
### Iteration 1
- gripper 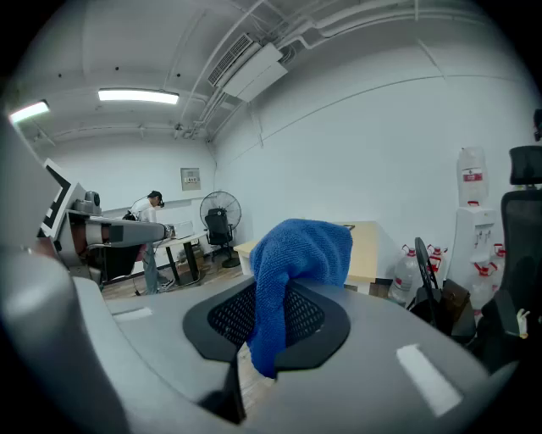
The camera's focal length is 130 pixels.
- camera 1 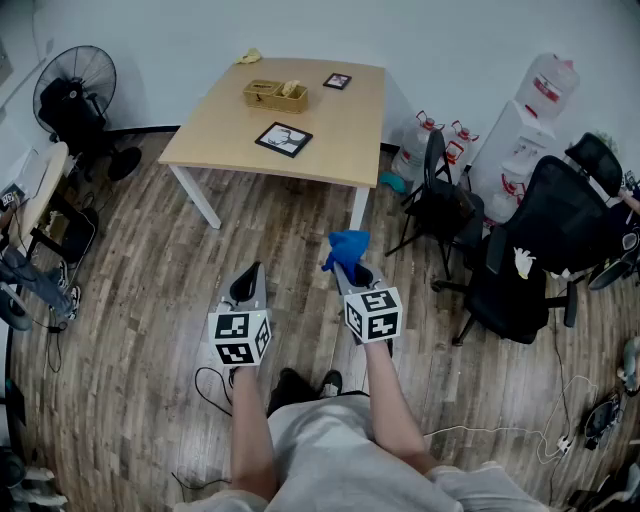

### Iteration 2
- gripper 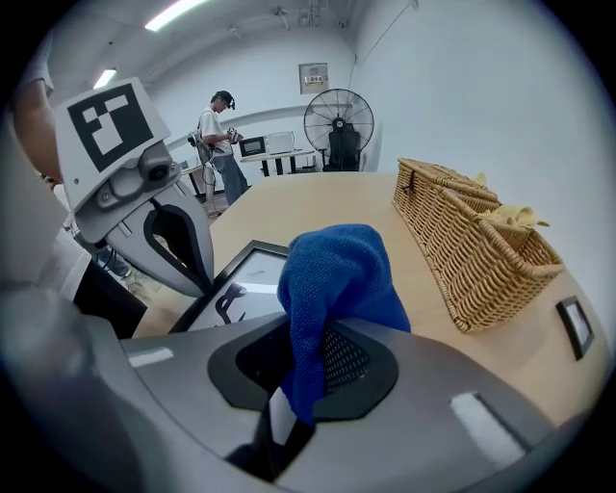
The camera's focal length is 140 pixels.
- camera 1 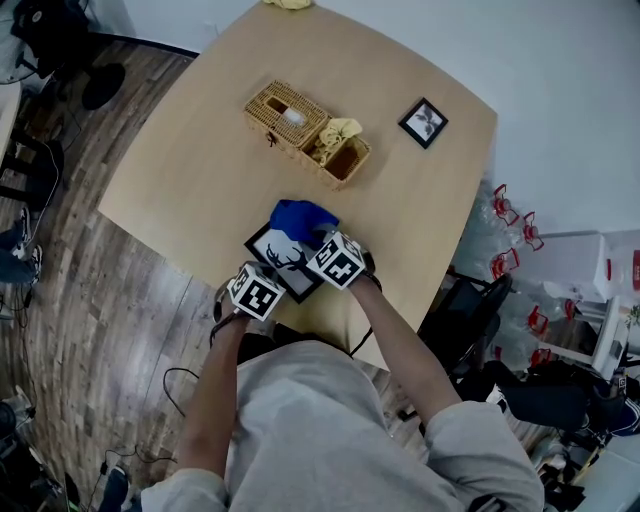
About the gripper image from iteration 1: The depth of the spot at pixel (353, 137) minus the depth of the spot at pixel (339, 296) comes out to 104 cm.
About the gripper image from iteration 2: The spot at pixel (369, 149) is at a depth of 178 cm.
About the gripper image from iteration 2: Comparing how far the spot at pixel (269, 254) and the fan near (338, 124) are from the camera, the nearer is the spot at pixel (269, 254).
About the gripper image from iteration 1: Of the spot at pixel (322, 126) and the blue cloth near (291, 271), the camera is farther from the spot at pixel (322, 126).
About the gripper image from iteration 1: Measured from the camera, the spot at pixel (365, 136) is 102 cm away.
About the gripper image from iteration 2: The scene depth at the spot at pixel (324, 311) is 9 cm.
